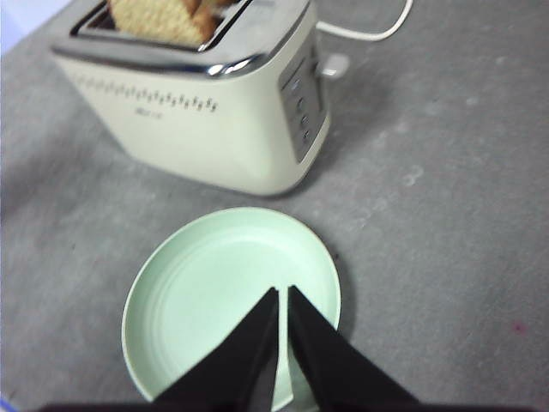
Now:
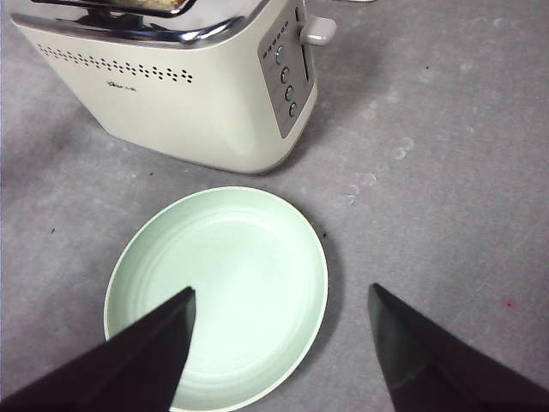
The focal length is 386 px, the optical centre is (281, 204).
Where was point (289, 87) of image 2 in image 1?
[304, 118]
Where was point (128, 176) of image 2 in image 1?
[147, 197]
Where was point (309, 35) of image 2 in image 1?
[323, 70]
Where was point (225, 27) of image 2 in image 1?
[248, 61]
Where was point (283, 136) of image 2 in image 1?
[297, 162]
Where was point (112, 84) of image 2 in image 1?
[139, 112]
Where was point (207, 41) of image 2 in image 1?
[231, 74]
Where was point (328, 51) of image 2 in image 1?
[339, 85]
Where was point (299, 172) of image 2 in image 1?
[312, 196]
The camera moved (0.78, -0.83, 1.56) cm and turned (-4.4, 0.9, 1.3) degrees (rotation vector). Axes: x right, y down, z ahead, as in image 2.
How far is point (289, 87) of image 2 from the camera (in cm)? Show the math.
In image 1: (304, 118)
Lens distortion: small
Corrected for the turn = (304, 118) rotated by (4.4, -0.9, -1.3) degrees = (296, 86)
Disparity in x = 296 − 289 = 7 px, too small to triangulate
Depth ≈ 35.5 cm
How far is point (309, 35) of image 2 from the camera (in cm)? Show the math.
In image 1: (323, 70)
Lens distortion: small
Corrected for the turn = (323, 70) rotated by (4.4, -0.9, -1.3) degrees = (315, 35)
Disparity in x = 315 − 309 = 6 px, too small to triangulate
Depth ≈ 33.2 cm
